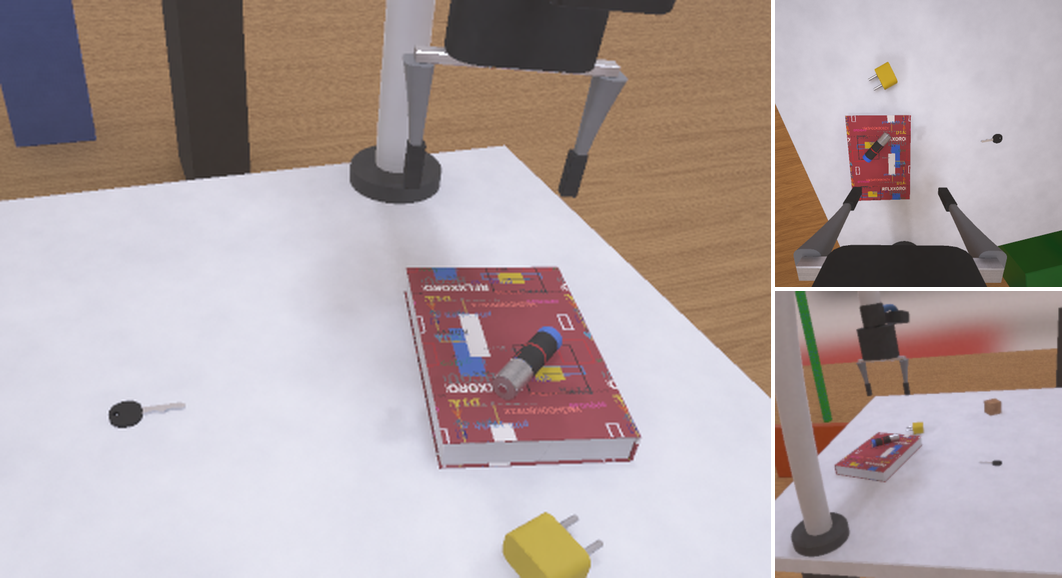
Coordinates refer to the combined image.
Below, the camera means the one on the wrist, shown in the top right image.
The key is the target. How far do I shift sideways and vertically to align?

Right by 206 millimeters, up by 28 millimeters

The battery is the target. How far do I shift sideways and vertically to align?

Left by 43 millimeters, up by 21 millimeters

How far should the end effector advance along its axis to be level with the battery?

106 millimeters

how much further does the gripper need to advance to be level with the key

156 millimeters

